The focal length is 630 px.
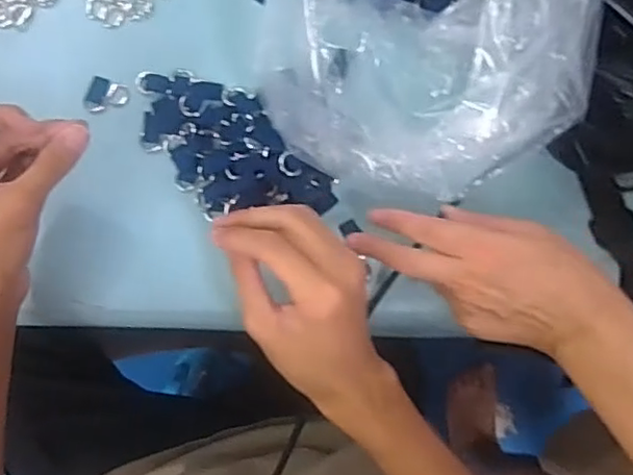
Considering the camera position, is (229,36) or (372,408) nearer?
(372,408)

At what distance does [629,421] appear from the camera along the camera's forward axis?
366 mm

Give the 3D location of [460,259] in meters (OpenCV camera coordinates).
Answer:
(0.083, 0.015, 0.419)

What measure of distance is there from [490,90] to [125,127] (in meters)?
0.256

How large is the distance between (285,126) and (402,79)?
0.092 meters

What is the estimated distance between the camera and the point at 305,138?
0.464 metres

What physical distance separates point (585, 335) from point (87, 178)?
1.127ft

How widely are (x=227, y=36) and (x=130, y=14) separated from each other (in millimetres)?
81

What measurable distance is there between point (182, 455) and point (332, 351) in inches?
11.03

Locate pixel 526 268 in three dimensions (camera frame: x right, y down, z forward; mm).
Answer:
(116, 19, 403)

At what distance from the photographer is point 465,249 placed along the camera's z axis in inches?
16.44

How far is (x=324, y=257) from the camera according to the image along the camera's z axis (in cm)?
38.1

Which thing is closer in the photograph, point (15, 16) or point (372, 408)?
point (372, 408)

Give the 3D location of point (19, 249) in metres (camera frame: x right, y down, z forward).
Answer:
(-0.186, 0.007, 0.360)

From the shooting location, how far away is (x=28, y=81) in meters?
0.465

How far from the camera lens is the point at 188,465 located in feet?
1.894

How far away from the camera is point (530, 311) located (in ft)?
1.341

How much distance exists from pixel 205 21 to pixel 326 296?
25.6cm

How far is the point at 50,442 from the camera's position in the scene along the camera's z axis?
0.621 m

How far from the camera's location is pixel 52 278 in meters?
0.448
